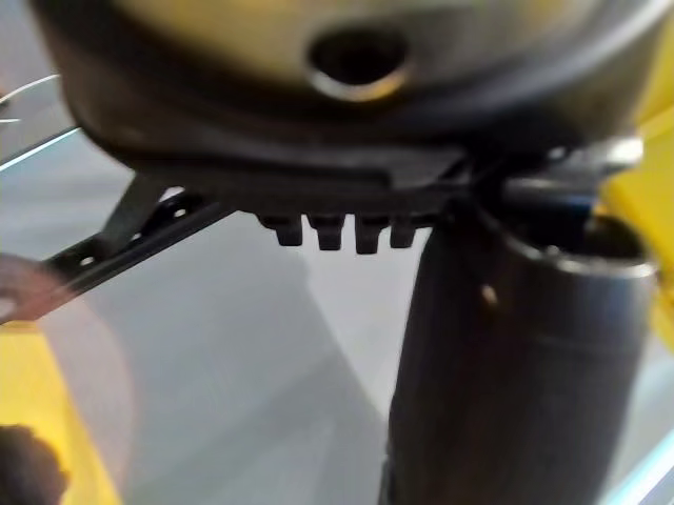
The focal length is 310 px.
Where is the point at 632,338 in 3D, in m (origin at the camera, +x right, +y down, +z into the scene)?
(0.038, 0.009, 0.042)

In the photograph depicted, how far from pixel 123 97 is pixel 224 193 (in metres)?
0.017

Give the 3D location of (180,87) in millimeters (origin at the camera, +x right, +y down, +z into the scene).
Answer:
(-20, -22, 38)

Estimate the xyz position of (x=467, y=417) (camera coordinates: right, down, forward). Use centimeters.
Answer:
(1.9, 2.4, 5.1)

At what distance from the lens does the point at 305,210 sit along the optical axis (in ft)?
0.199

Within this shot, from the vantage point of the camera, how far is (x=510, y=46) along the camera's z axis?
0.115 feet

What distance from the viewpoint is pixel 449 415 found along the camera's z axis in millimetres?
53

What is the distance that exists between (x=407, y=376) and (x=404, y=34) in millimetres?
54

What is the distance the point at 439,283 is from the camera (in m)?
0.052

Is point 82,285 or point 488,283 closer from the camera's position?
point 488,283

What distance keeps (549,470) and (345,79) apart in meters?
0.063

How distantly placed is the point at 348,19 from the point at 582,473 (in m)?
0.070

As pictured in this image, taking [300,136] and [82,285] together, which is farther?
[82,285]

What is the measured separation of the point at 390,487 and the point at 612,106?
0.098m

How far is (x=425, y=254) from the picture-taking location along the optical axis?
56mm

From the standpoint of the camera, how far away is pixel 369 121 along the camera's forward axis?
0.129ft

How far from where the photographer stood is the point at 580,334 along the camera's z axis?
42mm

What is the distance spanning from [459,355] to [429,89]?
3.8 centimetres

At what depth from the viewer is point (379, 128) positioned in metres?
0.040

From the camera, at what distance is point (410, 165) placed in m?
0.043

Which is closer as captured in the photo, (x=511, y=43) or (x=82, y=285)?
(x=511, y=43)
